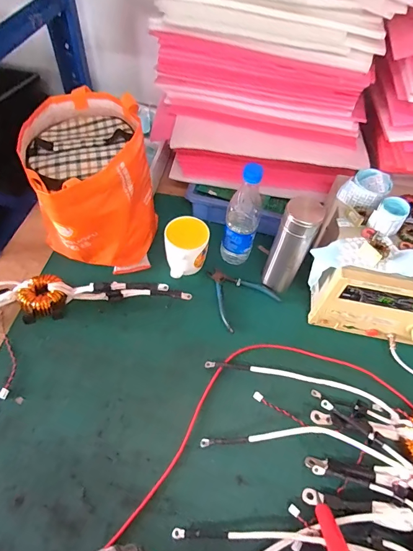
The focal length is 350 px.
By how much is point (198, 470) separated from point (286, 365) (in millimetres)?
226

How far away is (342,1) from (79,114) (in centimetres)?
47.0

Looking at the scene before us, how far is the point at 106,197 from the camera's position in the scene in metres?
0.569

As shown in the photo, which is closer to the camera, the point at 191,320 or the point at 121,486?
the point at 121,486

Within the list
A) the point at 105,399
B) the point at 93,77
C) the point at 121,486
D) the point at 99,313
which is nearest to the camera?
the point at 121,486

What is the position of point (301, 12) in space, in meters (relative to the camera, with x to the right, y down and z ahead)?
(0.154, -0.429, 0.577)

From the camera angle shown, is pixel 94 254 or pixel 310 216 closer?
pixel 310 216

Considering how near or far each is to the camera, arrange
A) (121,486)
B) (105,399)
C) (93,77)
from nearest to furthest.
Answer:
(121,486) → (105,399) → (93,77)

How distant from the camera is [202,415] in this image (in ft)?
1.866

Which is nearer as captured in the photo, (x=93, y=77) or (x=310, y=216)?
(x=310, y=216)

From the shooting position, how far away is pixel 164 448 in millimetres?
540

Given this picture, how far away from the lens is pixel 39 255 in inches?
28.36

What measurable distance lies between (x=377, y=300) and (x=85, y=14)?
3.034ft

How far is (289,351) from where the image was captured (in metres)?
0.645

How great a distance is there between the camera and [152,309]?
66.3cm

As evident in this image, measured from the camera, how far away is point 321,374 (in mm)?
624

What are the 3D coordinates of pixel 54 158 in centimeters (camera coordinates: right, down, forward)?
(-24.1, -18.6, 56.3)

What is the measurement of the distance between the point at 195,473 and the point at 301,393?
0.675 feet

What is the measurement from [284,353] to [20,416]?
0.446 meters

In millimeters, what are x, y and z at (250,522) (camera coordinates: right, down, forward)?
(62, 344, 493)

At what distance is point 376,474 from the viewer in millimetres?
516

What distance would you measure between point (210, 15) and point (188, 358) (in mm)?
581

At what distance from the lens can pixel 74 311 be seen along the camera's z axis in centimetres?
63.2
